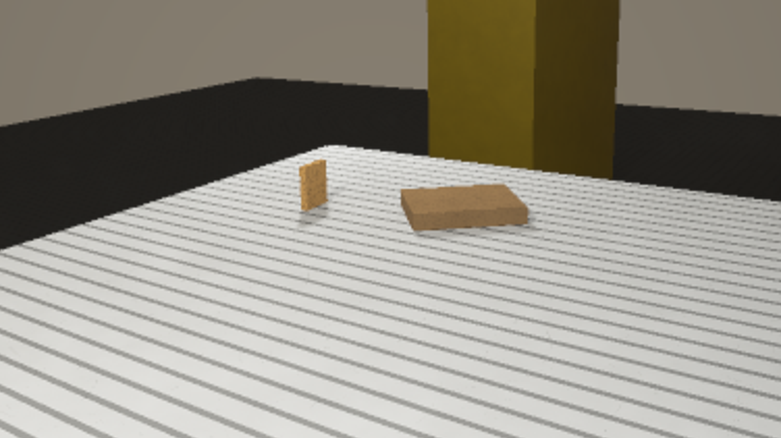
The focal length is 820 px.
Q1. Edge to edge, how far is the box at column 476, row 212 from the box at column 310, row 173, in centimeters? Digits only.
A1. 9.0

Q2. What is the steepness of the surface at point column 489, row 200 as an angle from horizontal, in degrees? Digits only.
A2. 1

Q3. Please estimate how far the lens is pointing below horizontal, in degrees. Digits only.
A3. 18

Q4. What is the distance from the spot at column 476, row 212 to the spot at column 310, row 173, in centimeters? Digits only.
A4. 20.1

